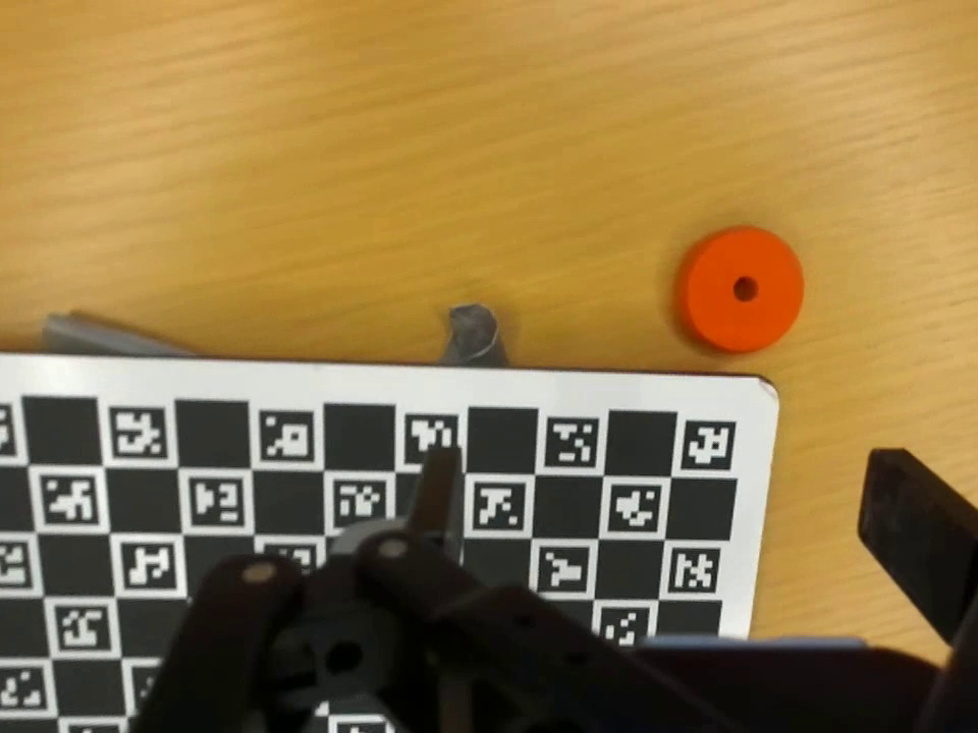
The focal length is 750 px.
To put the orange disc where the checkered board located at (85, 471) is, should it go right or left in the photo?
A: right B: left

B: left

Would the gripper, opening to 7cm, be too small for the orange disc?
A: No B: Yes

A: No

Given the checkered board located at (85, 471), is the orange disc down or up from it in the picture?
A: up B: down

A: up

